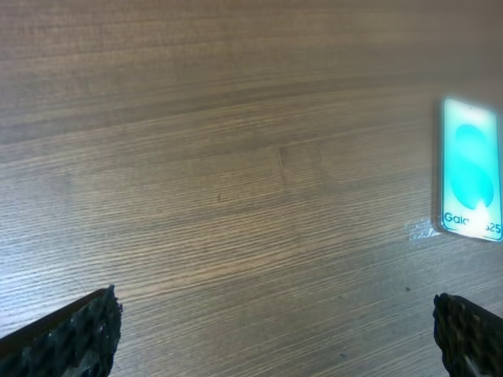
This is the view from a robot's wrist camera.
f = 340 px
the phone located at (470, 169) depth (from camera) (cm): 32.1
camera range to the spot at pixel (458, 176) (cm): 31.7
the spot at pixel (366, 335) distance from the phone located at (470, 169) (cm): 19.6
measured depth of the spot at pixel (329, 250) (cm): 28.3
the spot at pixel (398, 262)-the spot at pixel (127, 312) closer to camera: spot at pixel (127, 312)
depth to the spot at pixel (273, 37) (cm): 33.3
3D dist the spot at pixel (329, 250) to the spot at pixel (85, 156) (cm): 20.7
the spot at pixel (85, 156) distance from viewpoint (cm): 27.1
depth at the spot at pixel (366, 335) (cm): 26.9
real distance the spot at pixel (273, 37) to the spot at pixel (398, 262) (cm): 24.4
